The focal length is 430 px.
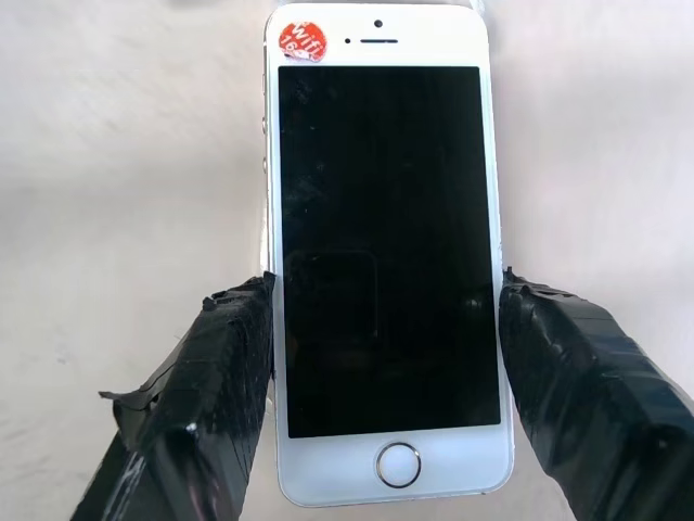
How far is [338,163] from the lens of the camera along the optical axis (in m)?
0.101

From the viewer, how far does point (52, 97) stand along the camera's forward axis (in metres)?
0.109

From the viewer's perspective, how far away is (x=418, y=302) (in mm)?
98

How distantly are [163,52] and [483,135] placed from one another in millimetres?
85

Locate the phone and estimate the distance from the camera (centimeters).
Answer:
(382,238), 10.0 centimeters

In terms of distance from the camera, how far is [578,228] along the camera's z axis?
117 mm

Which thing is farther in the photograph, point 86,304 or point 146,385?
point 86,304

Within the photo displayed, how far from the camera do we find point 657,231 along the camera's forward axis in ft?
0.392

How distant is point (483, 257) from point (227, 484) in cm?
7.0

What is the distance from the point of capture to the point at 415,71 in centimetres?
10.3

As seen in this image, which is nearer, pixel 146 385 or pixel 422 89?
pixel 146 385

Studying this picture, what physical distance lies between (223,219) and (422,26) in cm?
6.9

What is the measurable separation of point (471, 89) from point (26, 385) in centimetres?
13.1

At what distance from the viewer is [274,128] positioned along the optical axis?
3.95 inches

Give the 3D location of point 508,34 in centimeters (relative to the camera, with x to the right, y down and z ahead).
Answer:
(4.7, -6.3, 11.9)

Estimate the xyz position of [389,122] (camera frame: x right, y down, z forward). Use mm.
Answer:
(12, -33, 102)

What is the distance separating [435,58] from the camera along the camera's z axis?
104 mm
